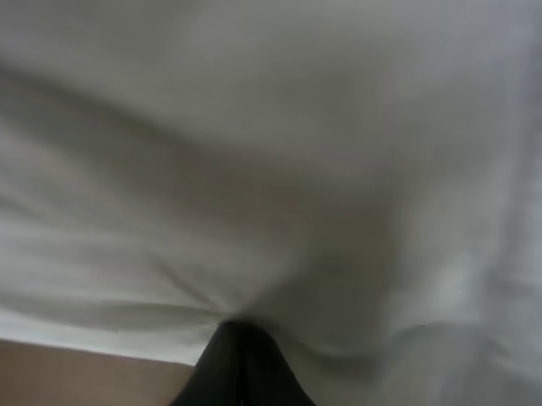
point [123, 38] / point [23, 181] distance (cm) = 4.8
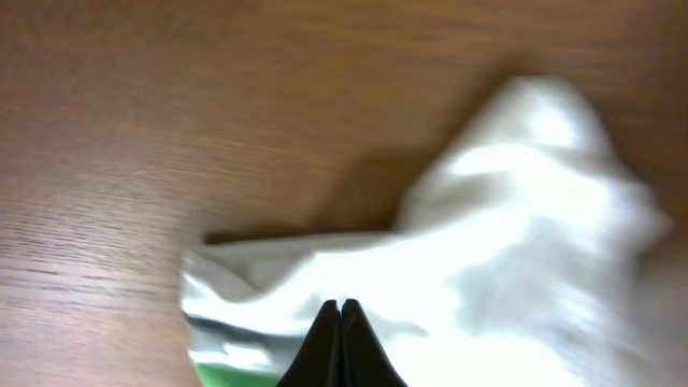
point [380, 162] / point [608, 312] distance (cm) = 15.9
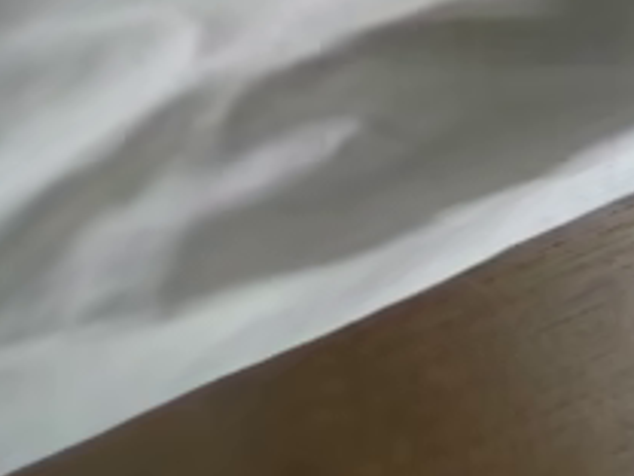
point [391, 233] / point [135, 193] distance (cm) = 5.1
